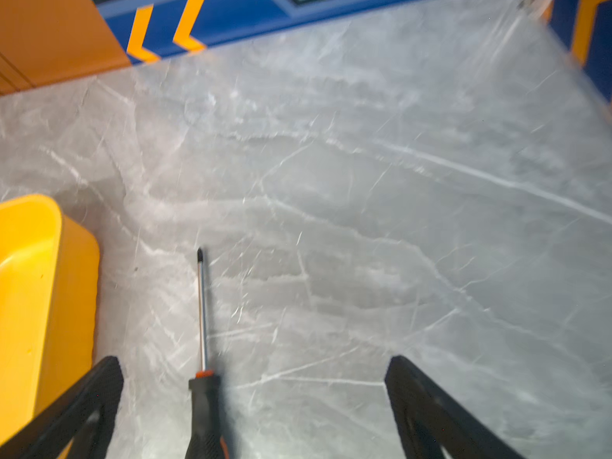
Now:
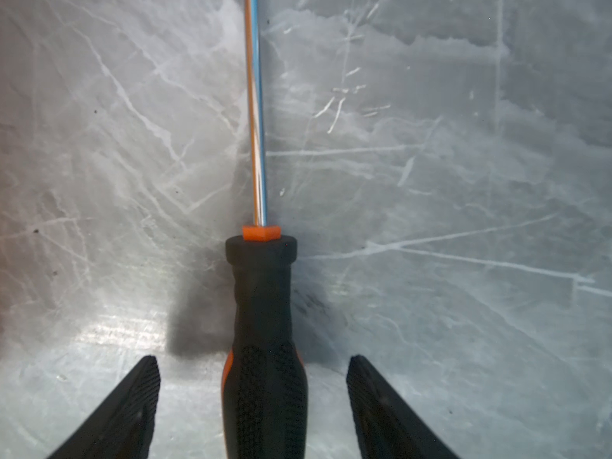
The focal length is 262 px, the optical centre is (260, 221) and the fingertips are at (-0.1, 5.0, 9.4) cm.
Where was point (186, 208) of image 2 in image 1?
[178, 367]
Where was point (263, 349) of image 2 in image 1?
[200, 438]
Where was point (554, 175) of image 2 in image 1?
[349, 326]
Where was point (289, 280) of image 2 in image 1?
[218, 399]
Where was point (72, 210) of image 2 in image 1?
[132, 374]
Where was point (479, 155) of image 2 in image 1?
[308, 322]
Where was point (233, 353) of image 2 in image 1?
[189, 439]
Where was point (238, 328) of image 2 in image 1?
[191, 428]
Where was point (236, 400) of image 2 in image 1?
out of view
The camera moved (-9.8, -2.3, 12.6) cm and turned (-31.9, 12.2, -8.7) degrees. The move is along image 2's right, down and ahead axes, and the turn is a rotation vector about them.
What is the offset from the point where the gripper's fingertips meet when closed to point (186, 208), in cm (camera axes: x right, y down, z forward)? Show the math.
In image 1: (178, 367)
Lens distortion: small
With the camera's turn undone = (178, 367) rotated by (31.9, -12.2, 8.7) degrees = (115, 196)
Parallax in x = 115 - 186 = -71 px
Pixels from centre = 115 - 260 = -145 px
Depth = (focal length * move right - pixels from centre * move ahead) / parallax = (262 * (-9.8) - (-145) * 12.6) / (-71) = (-2567.6 - (-1827)) / (-71) = -740.6 / (-71) = 10.4 cm
Right of the camera = (x - centre x) * depth / focal length = (186 - 260) * 10.4 / 262 = -2.9 cm
Down from the camera = (y - centre y) * depth / focal length = (208 - 221) * 10.4 / 262 = -0.5 cm
Offset = (right, down, depth) - fingertips = (-2.9, -0.5, 10.4) - (-0.1, 5.0, 9.4) = (-2.8, -5.5, 1.0) cm
Between the fingers? no
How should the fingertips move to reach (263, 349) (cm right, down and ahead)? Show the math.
In image 1: (200, 438)
Lens distortion: small
With the camera's turn undone = (200, 438) rotated by (31.9, -12.2, 8.7) degrees = (140, 251)
Parallax in x = 140 - 263 = -123 px
Pixels from centre = 140 - 260 = -120 px
Depth = (focal length * move right - pixels from centre * move ahead) / parallax = (262 * (-9.8) - (-120) * 12.6) / (-123) = (-2567.6 - (-1512)) / (-123) = -1055.6 / (-123) = 8.6 cm
Right of the camera: about 0.1 cm
Down from the camera: about 4.0 cm
Offset = (right, down, depth) - fingertips = (0.1, 4.0, 8.6) - (-0.1, 5.0, 9.4) = (0.2, -1.0, -0.8) cm
Between the fingers? maybe
